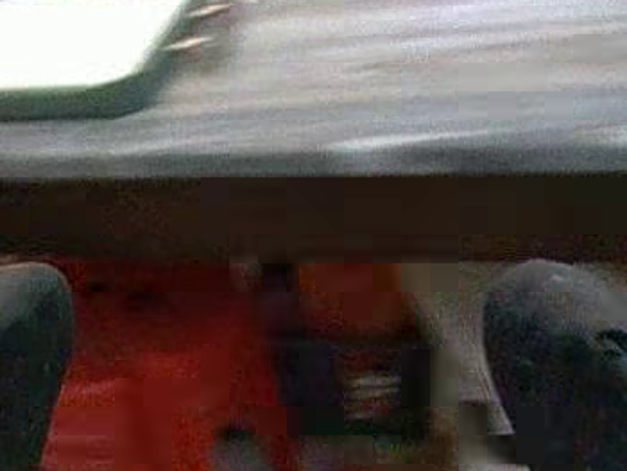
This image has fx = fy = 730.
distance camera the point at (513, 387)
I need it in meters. The distance from the camera to the point at (513, 387) is 0.097 meters.
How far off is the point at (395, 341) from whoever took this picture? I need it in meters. The depth of the point at (395, 341) is 0.970 meters.
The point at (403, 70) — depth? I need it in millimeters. In this image, the depth of the point at (403, 70) is roughly 471 millimeters.
